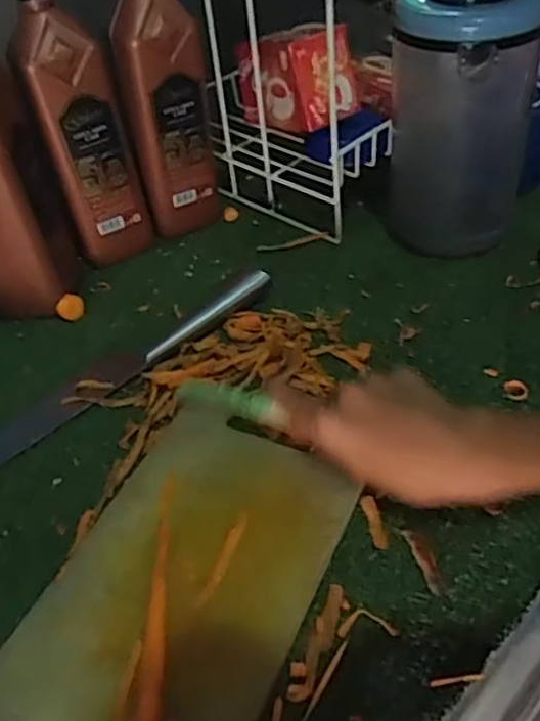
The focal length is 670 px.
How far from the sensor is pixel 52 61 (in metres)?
0.538

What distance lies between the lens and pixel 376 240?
2.165ft

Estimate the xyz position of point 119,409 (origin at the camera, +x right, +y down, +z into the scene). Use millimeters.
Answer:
(-116, 36, 518)

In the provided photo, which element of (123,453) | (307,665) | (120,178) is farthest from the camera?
(120,178)

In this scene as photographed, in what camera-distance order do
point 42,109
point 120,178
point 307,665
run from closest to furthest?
point 307,665
point 42,109
point 120,178

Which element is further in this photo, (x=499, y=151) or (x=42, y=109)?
(x=499, y=151)

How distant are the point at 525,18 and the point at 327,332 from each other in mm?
280

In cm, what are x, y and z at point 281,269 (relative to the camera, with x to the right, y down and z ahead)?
(1.1, -8.9, 62.8)

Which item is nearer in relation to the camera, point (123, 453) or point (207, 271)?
point (123, 453)

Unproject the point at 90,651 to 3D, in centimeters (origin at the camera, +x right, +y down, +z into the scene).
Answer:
(-10.0, 16.0, 38.5)

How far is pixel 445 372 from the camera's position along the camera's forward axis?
0.517 meters

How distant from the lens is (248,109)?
0.732m

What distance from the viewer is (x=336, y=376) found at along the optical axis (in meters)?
0.519

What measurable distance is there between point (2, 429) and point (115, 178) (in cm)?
25.1

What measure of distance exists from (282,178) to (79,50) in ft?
0.747

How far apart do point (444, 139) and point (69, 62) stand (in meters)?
0.370

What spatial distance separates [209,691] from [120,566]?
0.102 m

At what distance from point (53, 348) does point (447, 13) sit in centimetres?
41.9

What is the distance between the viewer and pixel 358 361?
532 millimetres

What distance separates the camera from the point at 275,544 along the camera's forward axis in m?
0.419

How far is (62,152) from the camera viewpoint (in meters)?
0.583

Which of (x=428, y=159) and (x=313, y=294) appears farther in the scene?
(x=428, y=159)

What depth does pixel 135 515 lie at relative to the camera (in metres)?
0.448
